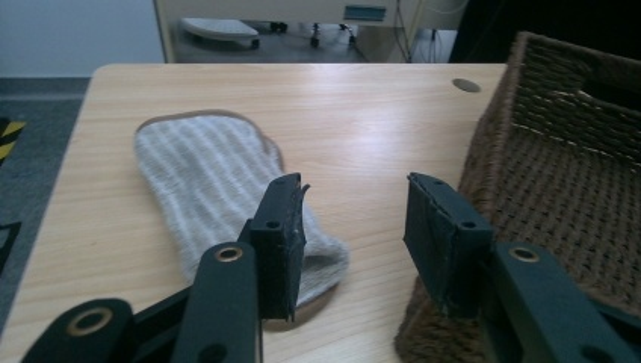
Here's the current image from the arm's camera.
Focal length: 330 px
Operator: What depth does the camera see the cloth at pixel (219, 197) at, in mm?
Robot: about 231 millimetres
Operator: What depth does the camera see the basket wall at pixel (545, 159) at, in mm?
Robot: about 383 millimetres
Operator: What depth does the camera see the surface at (484, 238) at, in mm?
Robot: about 71 millimetres
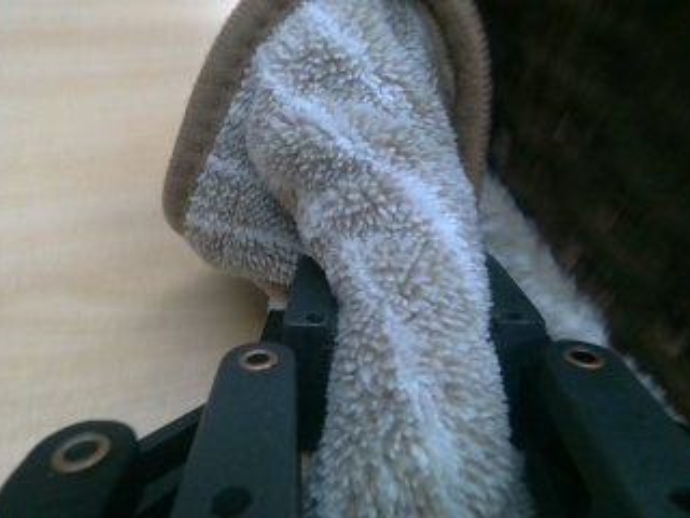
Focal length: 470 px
Operator: What depth does the camera see the towel at pixel (374, 203) at, in mm?
Robot: about 87 millimetres
Operator: What depth does the camera see the surface at (277, 137) at, in mm?
Robot: about 94 millimetres
Operator: What depth does the camera see the surface at (136, 309) at, in mm?
Robot: about 131 millimetres
